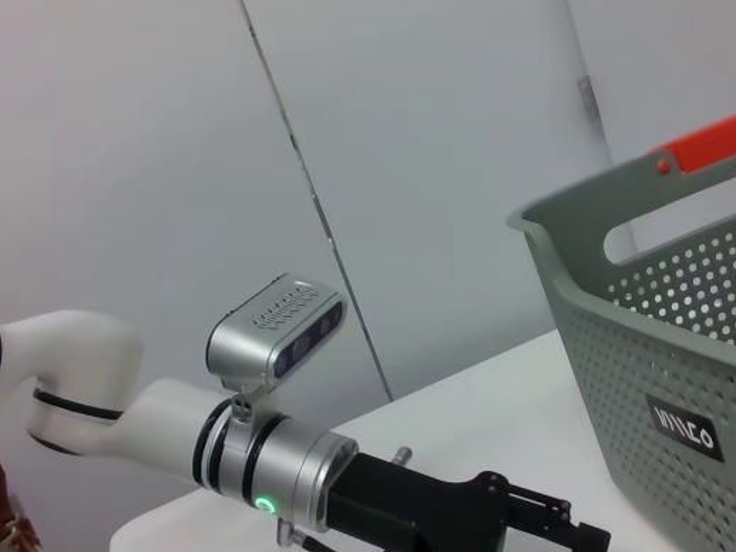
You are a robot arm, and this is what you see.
Operator: Estimate the distance from the camera to point column 563, row 547.
A. 220 mm
B. 545 mm
C. 346 mm
D. 140 mm
Robot: B
Operator: Under 1200 mm from the camera, point column 459, row 511?
A. No
B. Yes
Robot: B
Operator: In this picture, how far from the camera is point column 484, row 333?
A. 949 mm
B. 1720 mm
C. 5643 mm
D. 3115 mm
Robot: A
Operator: What is the distance between the camera and point column 682, row 448?
A. 429 mm
B. 905 mm
Robot: A
Operator: How far apart, point to point, are point column 563, row 547 and point column 682, row 448?
A. 148 mm
B. 276 mm
Robot: A
Operator: From the camera, how far is point column 572, row 218?
A. 1088 mm
B. 574 mm
Robot: B
Operator: depth of point column 9, row 438
A. 1949 mm
B. 4197 mm
C. 905 mm
Robot: C
